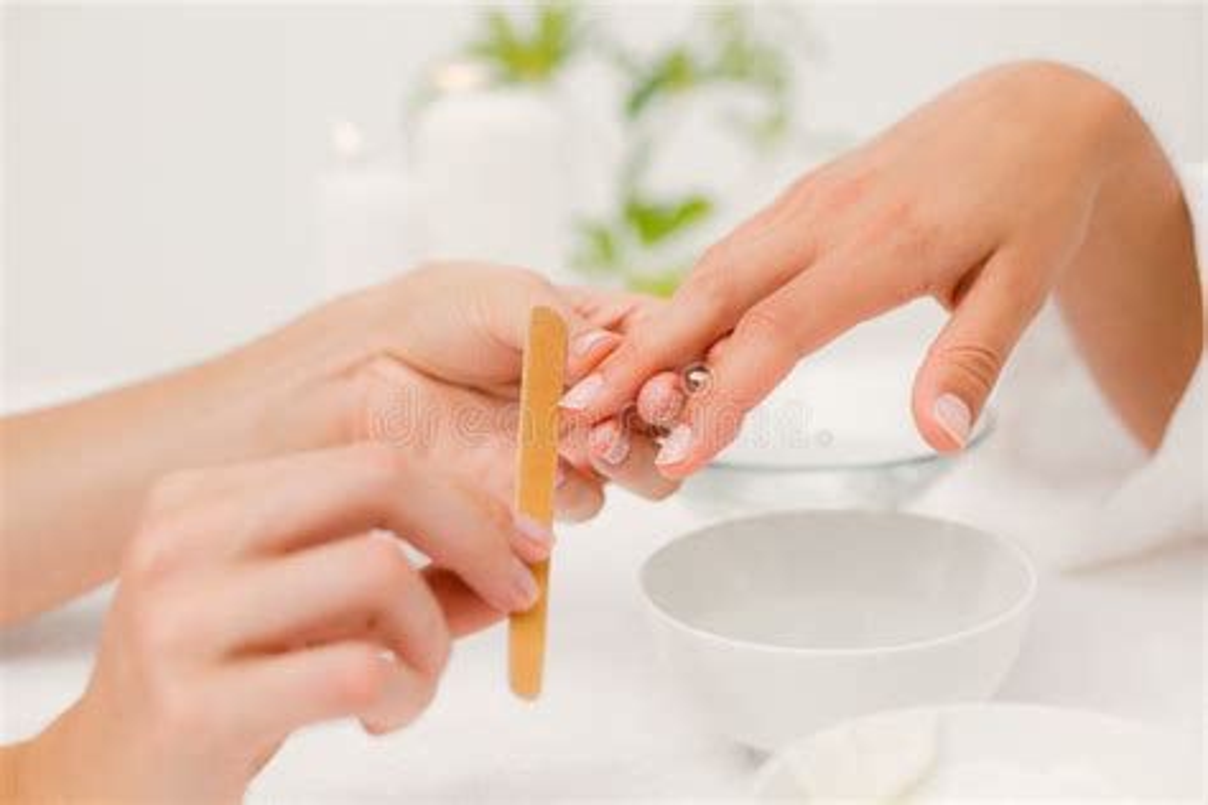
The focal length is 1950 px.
I'd like the real length of the wooden nail file at (539,482), please. No need to be exact.
=> 147 millimetres
How long is the white ceramic bowl at (834,615)? No need to be exact.
=> 168 millimetres
From where this photo was taken, how far away is the white ceramic bowl at (834,615)? No need to be exact.
=> 888 millimetres
How far do you reckon the wooden nail file at (539,482) is from the white ceramic bowl at (834,615)? No need to be exact.
=> 213 millimetres
